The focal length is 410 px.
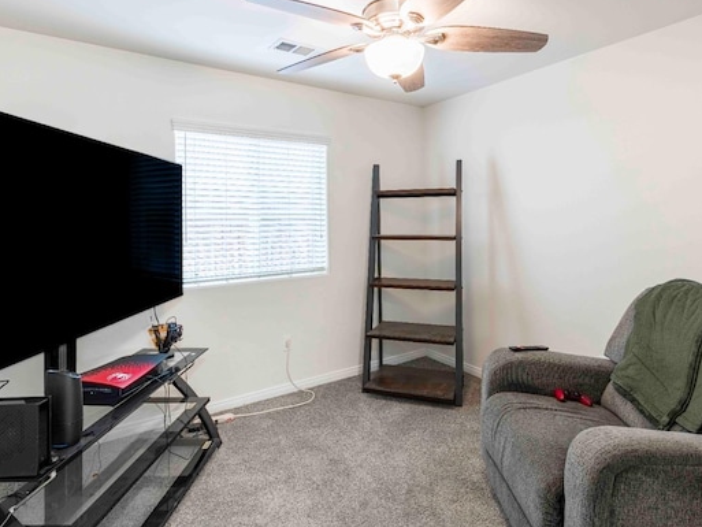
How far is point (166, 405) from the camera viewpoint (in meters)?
2.67

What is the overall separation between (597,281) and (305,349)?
2133 millimetres

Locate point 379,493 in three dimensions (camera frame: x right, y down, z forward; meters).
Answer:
(0.14, 1.11, 2.00)

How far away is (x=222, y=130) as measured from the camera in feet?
9.25

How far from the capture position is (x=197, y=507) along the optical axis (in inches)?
76.1

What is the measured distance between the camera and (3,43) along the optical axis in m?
2.14

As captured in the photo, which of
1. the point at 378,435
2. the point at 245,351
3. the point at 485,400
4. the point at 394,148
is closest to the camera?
the point at 485,400

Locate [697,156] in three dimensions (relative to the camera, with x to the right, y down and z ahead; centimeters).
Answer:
(182, -56, 210)

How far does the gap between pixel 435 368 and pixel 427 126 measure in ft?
7.26

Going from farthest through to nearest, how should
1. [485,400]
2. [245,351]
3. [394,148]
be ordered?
[394,148] → [245,351] → [485,400]

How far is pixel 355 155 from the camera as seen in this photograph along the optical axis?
3.42 metres

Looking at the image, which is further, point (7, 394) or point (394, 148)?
point (394, 148)

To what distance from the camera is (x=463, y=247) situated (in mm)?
3542

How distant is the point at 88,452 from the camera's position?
6.91ft

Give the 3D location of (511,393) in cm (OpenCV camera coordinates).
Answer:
(77, 62, 196)

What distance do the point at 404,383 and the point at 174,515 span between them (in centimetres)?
179

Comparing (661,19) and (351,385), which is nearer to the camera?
(661,19)

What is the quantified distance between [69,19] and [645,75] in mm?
3123

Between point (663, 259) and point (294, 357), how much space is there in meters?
2.51

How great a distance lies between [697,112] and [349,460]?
262 centimetres

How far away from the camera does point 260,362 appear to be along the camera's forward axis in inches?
121

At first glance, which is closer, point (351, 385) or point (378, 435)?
point (378, 435)

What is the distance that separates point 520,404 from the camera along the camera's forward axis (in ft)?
5.97
